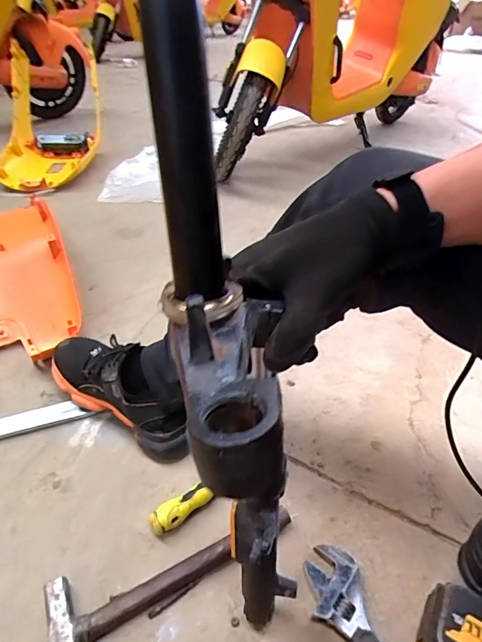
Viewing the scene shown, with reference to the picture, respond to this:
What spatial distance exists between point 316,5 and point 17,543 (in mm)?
1410

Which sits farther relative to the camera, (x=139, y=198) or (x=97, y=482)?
(x=139, y=198)

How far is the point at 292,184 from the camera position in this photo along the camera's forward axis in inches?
60.83

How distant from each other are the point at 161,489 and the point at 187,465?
46mm

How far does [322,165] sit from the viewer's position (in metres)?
1.691

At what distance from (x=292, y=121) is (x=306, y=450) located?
182.6 cm

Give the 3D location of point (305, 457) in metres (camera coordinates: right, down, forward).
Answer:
(0.092, 0.197, 0.599)

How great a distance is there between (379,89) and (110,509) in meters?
1.815

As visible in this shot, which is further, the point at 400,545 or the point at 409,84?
the point at 409,84

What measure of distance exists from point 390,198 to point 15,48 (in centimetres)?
178.1

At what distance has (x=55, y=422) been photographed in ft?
2.054

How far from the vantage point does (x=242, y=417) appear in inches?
7.53

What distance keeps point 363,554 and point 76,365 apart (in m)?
0.476

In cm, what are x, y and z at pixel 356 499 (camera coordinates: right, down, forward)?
(15.5, 23.9, 55.8)

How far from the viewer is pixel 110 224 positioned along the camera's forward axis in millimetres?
1161

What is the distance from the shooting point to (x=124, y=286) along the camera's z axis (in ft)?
3.091

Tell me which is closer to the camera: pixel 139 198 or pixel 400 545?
pixel 400 545

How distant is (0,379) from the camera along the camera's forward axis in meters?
0.703

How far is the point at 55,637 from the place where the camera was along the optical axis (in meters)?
0.409

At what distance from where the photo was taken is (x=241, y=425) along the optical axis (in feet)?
0.628

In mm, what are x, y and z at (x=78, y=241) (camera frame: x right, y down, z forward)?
(-407, -198, 1030)

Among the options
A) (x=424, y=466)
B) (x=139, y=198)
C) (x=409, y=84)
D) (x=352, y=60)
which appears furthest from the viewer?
(x=409, y=84)

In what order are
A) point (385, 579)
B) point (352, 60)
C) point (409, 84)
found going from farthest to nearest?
1. point (409, 84)
2. point (352, 60)
3. point (385, 579)
